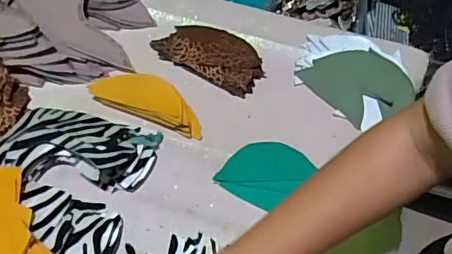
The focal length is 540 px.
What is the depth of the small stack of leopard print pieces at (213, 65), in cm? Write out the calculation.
Opposite edges: (151, 41), (252, 91)
Actual span ≈ 14.5 cm
Apparent span = √((252 - 151)² + (91 - 41)²) = 113 px
Depth = focal length · actual span / apparent span = 540 · 14.5 / 113 = 69.3 cm
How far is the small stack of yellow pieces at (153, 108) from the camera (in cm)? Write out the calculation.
Opposite edges: (89, 84), (201, 129)
Actual span ≈ 14.3 cm
Apparent span = √((201 - 89)² + (129 - 84)²) = 121 px
Depth = focal length · actual span / apparent span = 540 · 14.3 / 121 = 63.8 cm
